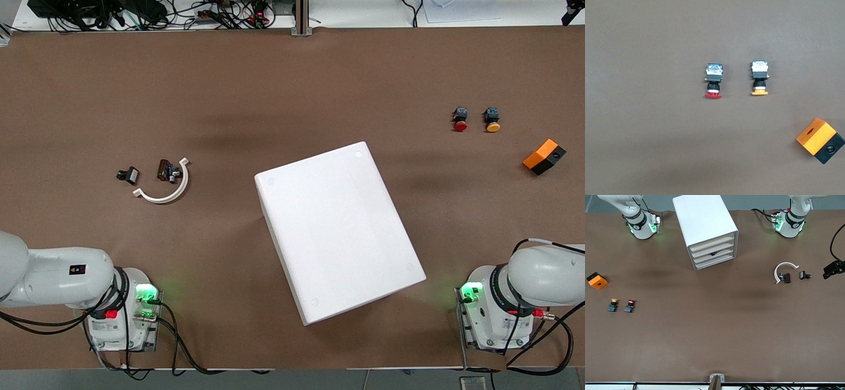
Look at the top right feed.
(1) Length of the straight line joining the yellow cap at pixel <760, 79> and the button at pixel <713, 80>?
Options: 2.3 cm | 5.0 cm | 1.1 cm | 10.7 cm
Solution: 10.7 cm
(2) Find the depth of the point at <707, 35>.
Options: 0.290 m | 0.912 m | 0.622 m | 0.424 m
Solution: 0.622 m
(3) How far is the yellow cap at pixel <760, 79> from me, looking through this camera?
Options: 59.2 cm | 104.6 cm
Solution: 59.2 cm
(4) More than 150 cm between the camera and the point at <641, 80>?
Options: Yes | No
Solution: No
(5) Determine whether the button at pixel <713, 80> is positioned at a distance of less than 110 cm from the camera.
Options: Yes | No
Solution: Yes
